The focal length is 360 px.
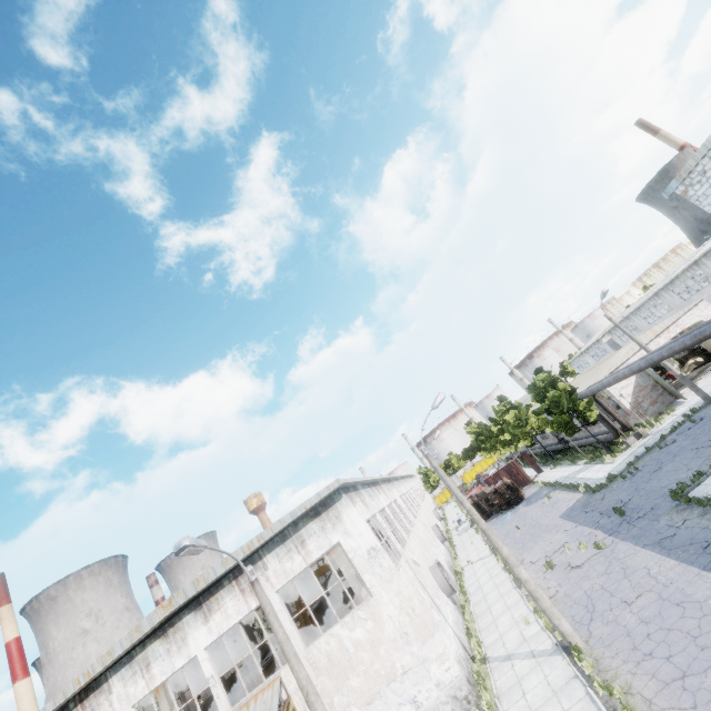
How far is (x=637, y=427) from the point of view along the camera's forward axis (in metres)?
31.0

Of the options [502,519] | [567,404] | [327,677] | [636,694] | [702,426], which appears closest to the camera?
[636,694]

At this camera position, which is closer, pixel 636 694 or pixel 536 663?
pixel 636 694

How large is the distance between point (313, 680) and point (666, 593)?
13886 millimetres

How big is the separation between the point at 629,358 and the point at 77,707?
1758 inches

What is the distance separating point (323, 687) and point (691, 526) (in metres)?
16.6

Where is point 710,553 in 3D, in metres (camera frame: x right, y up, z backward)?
(12.56, -7.02, -12.58)

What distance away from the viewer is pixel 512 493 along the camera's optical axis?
38312 mm

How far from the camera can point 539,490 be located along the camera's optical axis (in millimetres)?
37000

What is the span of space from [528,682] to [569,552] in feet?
29.1

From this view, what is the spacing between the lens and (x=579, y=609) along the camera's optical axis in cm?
1502

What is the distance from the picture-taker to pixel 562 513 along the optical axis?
26281 mm

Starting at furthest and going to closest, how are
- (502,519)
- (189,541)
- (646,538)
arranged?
(502,519)
(646,538)
(189,541)

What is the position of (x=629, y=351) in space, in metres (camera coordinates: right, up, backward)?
(25.35, 0.36, -32.91)

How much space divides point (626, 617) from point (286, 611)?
13.4m

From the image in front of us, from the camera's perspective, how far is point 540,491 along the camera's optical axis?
36.3 m

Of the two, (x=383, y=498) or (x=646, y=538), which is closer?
(x=646, y=538)

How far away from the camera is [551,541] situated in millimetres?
23062

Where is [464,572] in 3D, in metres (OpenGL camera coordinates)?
(9.33, -18.52, -30.31)

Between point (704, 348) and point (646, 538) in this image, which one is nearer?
point (646, 538)

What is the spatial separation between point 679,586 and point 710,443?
11.6 meters

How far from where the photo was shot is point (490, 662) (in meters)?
16.1

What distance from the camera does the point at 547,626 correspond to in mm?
15117
